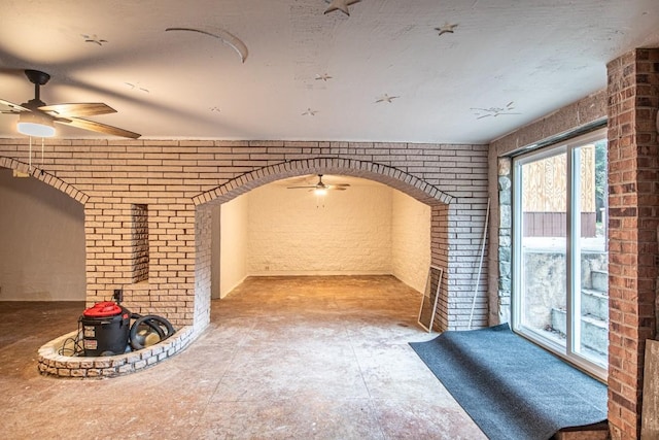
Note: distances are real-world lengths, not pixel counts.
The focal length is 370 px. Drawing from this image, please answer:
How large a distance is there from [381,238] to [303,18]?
27.4ft

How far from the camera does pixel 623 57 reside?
2.23 metres

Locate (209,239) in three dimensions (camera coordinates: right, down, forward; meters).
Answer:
(-1.69, 0.28, 5.19)

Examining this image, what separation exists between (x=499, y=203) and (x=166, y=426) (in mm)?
4095

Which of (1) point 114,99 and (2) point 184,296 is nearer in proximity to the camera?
(1) point 114,99

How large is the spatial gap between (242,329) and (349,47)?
152 inches

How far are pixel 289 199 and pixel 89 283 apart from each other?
18.9 ft

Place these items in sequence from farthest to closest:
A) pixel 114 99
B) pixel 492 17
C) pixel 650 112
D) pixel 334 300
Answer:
pixel 334 300, pixel 114 99, pixel 650 112, pixel 492 17

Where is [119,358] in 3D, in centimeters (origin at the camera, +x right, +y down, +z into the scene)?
(-198, 130, 347)

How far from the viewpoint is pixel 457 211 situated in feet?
15.5

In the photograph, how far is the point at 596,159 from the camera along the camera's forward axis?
327 cm

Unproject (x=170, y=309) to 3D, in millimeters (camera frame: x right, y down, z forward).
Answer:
(-1944, 1095, 4496)

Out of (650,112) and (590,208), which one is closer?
(650,112)

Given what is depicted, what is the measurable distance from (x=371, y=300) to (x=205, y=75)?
16.6 ft

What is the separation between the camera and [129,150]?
177 inches

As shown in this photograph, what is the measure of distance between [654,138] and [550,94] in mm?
943

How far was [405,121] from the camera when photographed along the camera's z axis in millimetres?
3705

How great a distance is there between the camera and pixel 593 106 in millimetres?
2938

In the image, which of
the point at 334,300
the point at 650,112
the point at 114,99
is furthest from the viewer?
the point at 334,300

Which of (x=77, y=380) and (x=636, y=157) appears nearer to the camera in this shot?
(x=636, y=157)

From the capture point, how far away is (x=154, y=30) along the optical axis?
1904 mm

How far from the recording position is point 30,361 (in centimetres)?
376

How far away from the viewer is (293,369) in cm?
356
